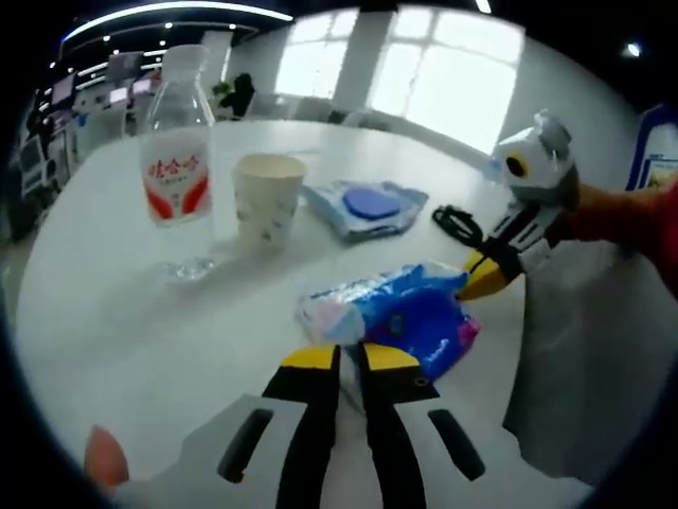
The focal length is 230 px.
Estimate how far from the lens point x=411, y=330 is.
About 14.1 cm.
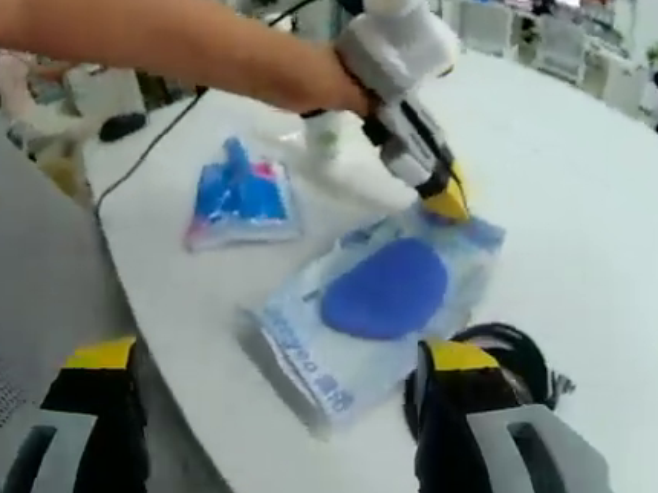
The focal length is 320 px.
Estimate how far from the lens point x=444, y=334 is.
About 21.8 cm.
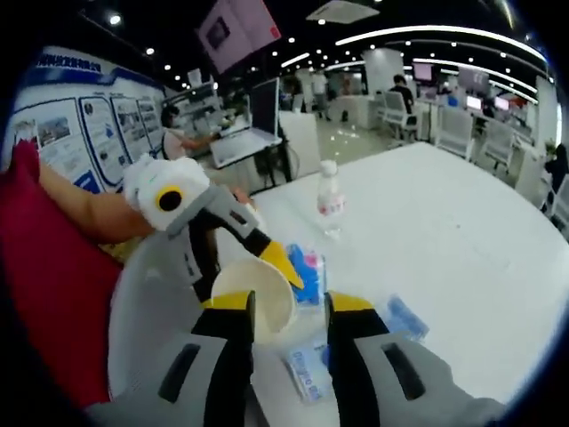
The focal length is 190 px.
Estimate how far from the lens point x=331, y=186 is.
About 37.5 cm.
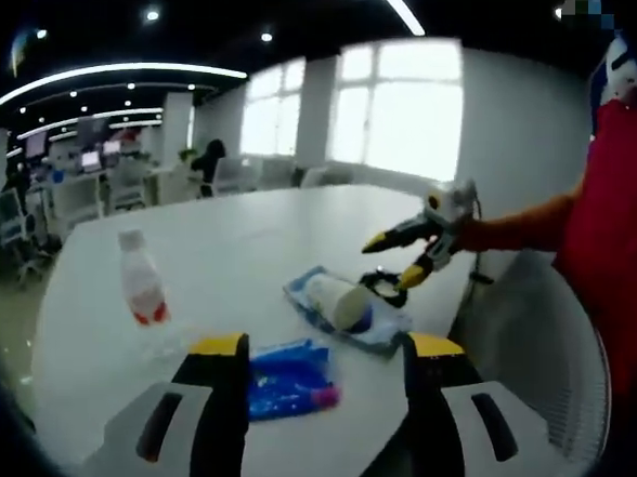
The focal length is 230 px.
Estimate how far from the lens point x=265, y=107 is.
About 367.1 cm.
